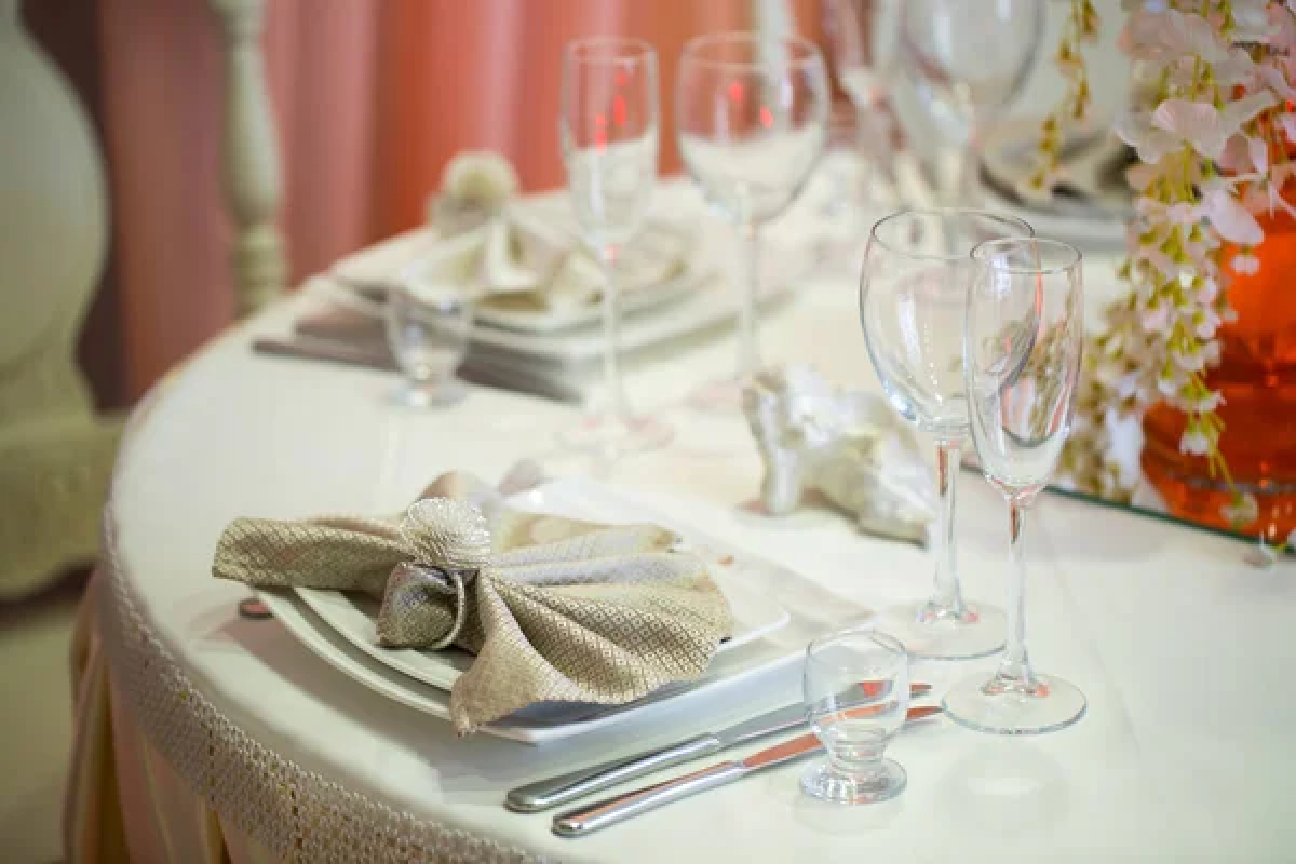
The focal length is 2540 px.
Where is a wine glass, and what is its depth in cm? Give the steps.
Location: (1022, 446)
Edge pixels: (1014, 731), (1027, 238)
Apparent size = √((1027 - 1014)² + (731 - 238)²) = 493 px
Physical size ≈ 21.0 cm
Distance = focal length × physical size / apparent size = 2540 × 21.0 / 493 = 108.2 cm
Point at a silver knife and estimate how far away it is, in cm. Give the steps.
Location: (655, 761)
Edge pixels: (504, 804), (927, 687)
Apparent size = √((927 - 504)² + (804 - 687)²) = 439 px
Physical size ≈ 18.2 cm
Distance = focal length × physical size / apparent size = 2540 × 18.2 / 439 = 105.3 cm
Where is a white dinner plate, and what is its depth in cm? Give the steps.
Location: (599, 718)
Edge pixels: (309, 649), (871, 614)
Apparent size = √((871 - 309)² + (649 - 614)²) = 563 px
Physical size ≈ 25.1 cm
Distance = focal length × physical size / apparent size = 2540 × 25.1 / 563 = 113.2 cm
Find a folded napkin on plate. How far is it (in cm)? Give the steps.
Location: (506, 595)
Edge pixels: (221, 538), (722, 638)
Apparent size = √((722 - 221)² + (638 - 538)²) = 511 px
Physical size ≈ 22.5 cm
Distance = focal length × physical size / apparent size = 2540 × 22.5 / 511 = 111.8 cm
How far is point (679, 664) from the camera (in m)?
1.087
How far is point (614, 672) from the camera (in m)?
1.074
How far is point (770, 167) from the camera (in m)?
1.470
